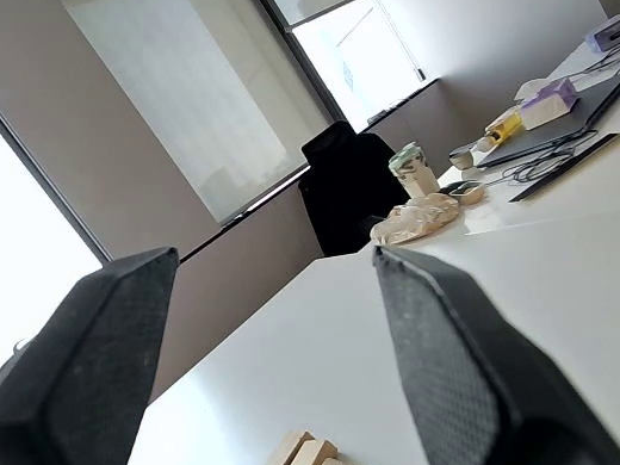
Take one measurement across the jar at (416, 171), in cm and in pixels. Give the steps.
Physical span ≈ 6.8 cm
Opposite edges: (400, 180), (427, 166)
Span in pixels = √((427 - 400)² + (180 - 166)²) = 30 px
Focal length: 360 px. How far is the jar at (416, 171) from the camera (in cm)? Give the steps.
Depth = focal length × physical span / span in pixels = 360 × 6.8 / 30 = 81.6 cm
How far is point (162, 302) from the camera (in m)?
0.091
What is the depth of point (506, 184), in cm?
73.8
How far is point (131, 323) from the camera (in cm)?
7.5
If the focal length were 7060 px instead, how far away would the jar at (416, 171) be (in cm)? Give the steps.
Depth = focal length × physical span / span in pixels = 7060 × 6.8 / 30 = 1600.3 cm
